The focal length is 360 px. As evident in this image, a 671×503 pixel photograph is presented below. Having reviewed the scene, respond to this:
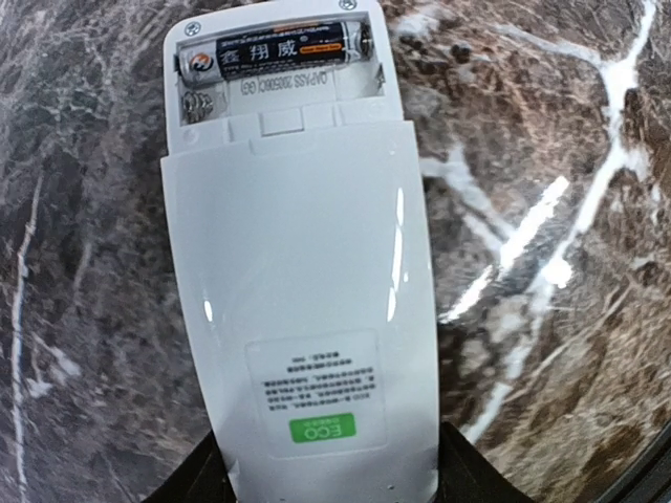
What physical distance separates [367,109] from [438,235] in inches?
1.48

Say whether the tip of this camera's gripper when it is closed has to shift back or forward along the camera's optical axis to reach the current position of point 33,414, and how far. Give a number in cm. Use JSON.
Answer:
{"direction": "forward", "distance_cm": 2.1}

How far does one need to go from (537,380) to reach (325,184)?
3.29 inches

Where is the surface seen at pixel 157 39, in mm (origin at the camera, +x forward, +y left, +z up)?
(90, 53, 66)

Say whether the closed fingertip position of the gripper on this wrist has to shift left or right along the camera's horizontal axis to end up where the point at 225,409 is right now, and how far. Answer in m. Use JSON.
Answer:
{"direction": "left", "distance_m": 0.025}

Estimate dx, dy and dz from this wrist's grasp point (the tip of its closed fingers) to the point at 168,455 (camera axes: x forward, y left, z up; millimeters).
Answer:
(13, 59, -18)

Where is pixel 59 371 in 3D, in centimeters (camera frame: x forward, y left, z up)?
(10.7, 10.3, -4.6)

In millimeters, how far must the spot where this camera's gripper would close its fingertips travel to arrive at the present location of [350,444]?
20

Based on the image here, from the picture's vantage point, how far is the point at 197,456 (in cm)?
7.3

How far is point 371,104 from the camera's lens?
0.225 feet

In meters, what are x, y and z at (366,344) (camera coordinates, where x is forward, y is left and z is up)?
(0.073, -0.008, -0.019)

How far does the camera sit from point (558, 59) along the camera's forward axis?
79 mm

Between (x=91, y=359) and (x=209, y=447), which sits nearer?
(x=209, y=447)

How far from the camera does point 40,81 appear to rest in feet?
0.314

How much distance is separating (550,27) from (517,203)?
5.7 cm

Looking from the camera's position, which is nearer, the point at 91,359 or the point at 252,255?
the point at 252,255

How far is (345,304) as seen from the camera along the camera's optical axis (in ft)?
0.235

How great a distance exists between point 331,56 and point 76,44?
3.93 inches

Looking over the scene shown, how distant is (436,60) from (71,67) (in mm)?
121

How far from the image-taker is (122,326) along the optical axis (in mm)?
101

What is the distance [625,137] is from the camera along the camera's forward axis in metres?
0.079

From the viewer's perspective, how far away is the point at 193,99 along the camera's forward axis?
71 mm

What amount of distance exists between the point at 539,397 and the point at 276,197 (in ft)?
0.311

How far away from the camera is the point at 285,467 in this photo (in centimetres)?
7.5
